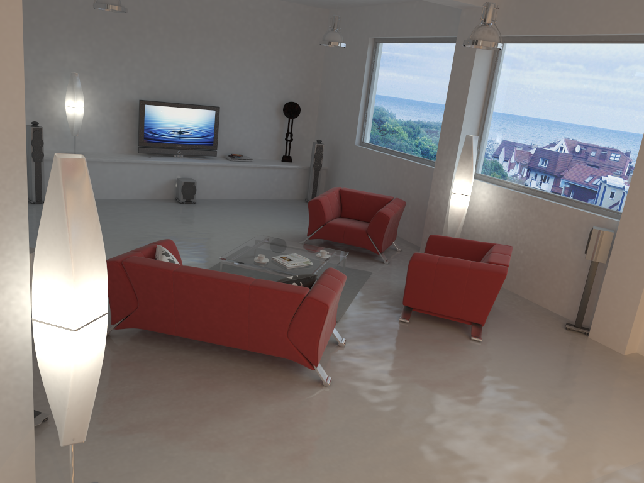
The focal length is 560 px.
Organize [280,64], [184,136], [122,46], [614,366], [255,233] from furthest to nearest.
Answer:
[280,64]
[184,136]
[122,46]
[255,233]
[614,366]

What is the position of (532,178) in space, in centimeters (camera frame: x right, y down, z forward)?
(253, -75, 670)

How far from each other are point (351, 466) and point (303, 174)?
7649mm

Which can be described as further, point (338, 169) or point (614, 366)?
point (338, 169)

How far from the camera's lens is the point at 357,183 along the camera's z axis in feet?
32.2

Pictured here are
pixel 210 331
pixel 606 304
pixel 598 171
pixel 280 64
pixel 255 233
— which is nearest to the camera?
pixel 210 331

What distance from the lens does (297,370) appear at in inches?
174

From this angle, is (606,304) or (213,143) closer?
(606,304)

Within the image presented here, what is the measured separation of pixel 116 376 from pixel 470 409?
103 inches

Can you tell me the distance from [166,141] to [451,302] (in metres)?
6.08

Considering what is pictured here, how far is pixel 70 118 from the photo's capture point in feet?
28.2

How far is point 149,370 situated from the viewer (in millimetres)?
4141

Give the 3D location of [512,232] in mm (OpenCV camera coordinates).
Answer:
(2332, -112, 6835)

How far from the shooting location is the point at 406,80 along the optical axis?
8.72 m

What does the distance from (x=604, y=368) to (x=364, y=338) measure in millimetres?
2199

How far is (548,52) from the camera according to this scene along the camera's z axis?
21.1 feet

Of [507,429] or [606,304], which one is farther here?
[606,304]

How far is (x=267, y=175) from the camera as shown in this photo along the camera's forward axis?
33.4ft

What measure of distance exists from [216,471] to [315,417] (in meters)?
0.85

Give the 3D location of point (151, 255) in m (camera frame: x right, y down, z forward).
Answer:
(-1.41, 0.12, 4.62)

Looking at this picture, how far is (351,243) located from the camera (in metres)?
7.43

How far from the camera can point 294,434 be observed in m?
3.60

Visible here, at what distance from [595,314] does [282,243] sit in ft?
11.4
